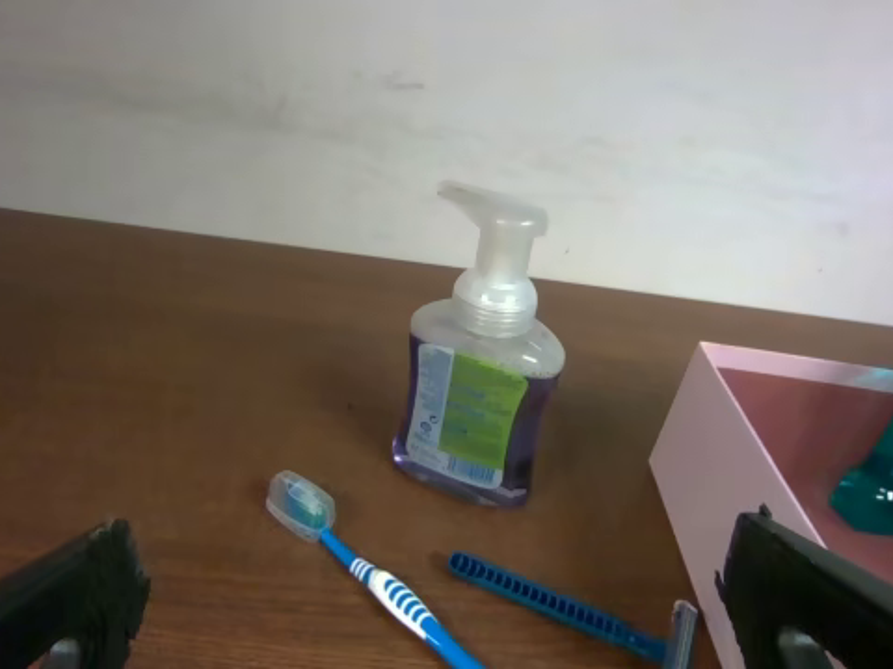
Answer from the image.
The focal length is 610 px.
### fingertips—the blue-and-white toothbrush at 298,500 distance?
A) 11.4 cm
B) 22.3 cm
C) 5.9 cm
D) 3.0 cm
B

### fingertips—the bottle at 484,352 distance?
A) 9.5 cm
B) 41.9 cm
C) 87.9 cm
D) 20.0 cm
D

